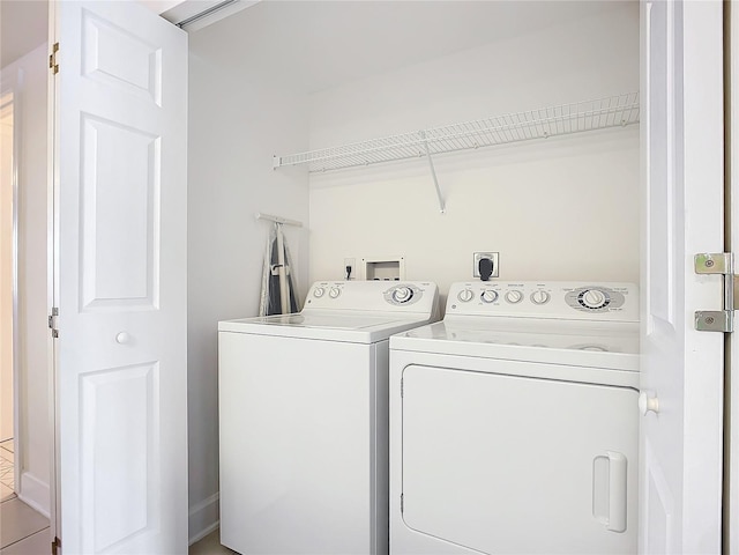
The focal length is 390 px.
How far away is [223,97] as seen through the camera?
81.4 inches

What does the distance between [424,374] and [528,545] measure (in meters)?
0.56

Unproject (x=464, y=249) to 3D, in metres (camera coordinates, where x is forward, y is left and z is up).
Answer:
(2.17, -0.53, 0.16)

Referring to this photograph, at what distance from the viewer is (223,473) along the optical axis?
173 cm

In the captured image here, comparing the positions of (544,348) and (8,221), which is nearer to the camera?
(544,348)

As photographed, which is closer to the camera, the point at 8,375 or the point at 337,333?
the point at 337,333

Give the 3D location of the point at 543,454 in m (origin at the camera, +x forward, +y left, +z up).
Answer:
(1.12, -0.50, -0.51)

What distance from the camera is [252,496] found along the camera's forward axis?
64.6 inches

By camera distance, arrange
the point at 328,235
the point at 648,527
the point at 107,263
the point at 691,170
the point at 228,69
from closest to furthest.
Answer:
the point at 691,170 → the point at 648,527 → the point at 107,263 → the point at 228,69 → the point at 328,235

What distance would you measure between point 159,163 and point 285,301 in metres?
1.07

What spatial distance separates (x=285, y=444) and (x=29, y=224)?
6.61 ft

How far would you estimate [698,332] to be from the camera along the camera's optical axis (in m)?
0.55

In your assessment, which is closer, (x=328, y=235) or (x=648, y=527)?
(x=648, y=527)

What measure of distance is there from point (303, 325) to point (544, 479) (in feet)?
3.22

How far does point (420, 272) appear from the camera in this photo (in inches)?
90.4

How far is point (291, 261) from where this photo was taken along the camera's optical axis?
2.50 metres

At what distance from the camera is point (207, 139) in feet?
6.47

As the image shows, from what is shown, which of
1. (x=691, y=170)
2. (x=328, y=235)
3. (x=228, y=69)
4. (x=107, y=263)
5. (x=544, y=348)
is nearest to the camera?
(x=691, y=170)

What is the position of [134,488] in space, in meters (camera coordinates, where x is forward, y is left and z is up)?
(1.42, 0.85, -0.76)

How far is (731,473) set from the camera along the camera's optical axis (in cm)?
52

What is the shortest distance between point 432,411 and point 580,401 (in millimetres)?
440

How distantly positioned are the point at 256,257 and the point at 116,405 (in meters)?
1.06

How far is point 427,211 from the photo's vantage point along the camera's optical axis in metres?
2.28
